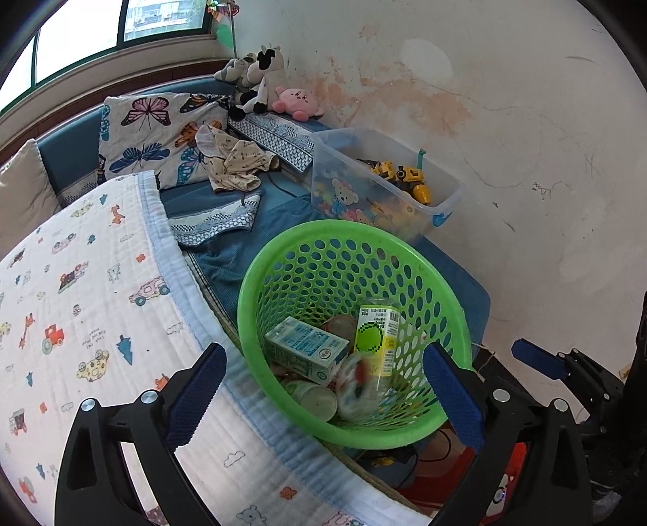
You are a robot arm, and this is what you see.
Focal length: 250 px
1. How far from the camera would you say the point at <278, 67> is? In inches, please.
31.6 inches
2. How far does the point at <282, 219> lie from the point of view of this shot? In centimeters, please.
75.7 centimeters
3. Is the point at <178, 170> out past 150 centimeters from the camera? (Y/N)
N
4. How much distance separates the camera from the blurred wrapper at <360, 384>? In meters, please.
0.300 meters
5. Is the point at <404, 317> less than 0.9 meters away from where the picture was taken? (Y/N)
Y
